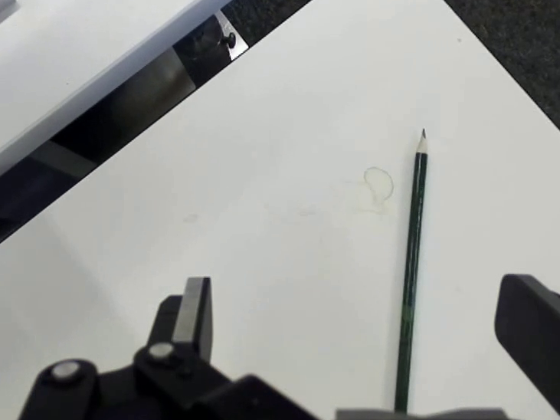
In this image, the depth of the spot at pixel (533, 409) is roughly 30.1 centimetres.
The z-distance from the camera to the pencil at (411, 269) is 31.1 centimetres.
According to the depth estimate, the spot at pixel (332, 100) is 32.8 centimetres from the camera.
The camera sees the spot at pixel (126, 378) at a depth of 11.0 centimetres.
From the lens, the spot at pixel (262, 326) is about 31.3 centimetres away.
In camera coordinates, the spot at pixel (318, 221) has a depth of 31.9 centimetres.
